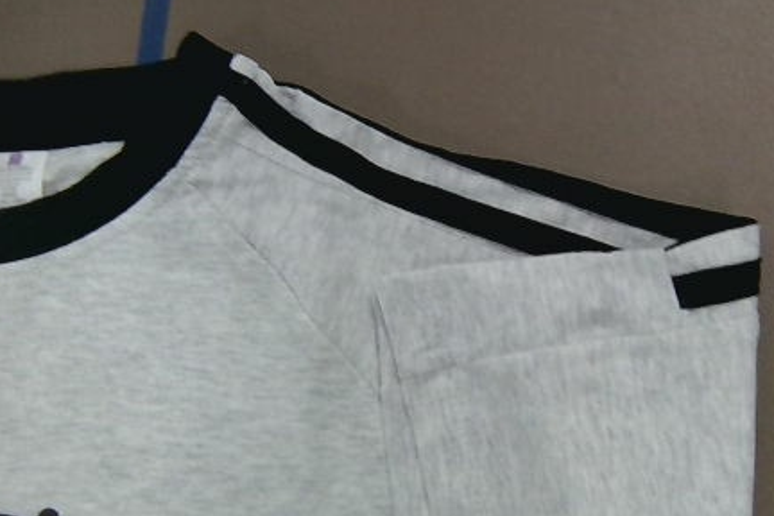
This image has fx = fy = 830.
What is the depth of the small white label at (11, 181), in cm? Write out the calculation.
Physical size ≈ 2.0 cm
Edge pixels: (11, 153), (11, 205)
Size in the image = 205 - 153 = 52 px
Distance = focal length × physical size / size in the image = 830 × 2.0 / 52 = 31.9 cm
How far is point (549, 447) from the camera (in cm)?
27.0
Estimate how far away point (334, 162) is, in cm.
29.3
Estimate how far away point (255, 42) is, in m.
0.31
